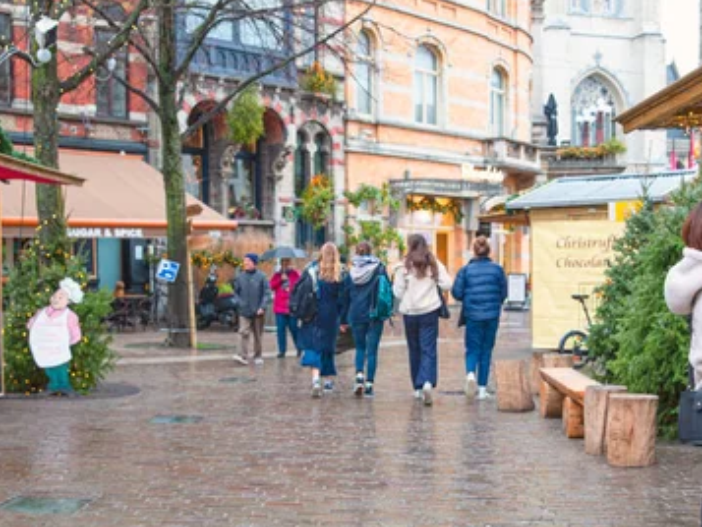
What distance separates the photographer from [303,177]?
31.0 m

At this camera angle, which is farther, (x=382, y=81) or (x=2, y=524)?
(x=382, y=81)

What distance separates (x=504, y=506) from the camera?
6824mm

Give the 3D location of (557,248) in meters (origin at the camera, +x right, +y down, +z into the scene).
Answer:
(3.06, -0.22, 16.30)

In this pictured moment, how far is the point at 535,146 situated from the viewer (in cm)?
4202

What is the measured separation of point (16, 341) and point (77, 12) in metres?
14.0

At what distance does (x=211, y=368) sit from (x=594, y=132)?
43829 mm

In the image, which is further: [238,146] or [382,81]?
[382,81]

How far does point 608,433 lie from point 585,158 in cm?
3925

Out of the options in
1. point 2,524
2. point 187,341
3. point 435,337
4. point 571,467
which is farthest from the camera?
point 187,341

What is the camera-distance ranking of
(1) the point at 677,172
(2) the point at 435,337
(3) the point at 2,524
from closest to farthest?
1. (3) the point at 2,524
2. (2) the point at 435,337
3. (1) the point at 677,172

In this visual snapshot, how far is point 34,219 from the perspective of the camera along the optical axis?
20.6 m

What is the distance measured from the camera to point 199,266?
2546 cm

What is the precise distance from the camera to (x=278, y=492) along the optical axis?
7235 millimetres

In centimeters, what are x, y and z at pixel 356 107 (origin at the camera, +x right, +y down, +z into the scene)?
(18, -465, 3319)

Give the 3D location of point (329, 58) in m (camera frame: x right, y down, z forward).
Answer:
(-0.60, -5.80, 31.56)

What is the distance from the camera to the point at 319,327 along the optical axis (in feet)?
42.4

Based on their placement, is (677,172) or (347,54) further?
(347,54)

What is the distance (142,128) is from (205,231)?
12.7 ft

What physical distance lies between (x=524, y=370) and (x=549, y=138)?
130 feet

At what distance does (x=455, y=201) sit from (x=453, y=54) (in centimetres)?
481

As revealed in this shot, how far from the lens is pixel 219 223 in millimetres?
23780

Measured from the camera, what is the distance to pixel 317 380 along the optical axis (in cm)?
1249
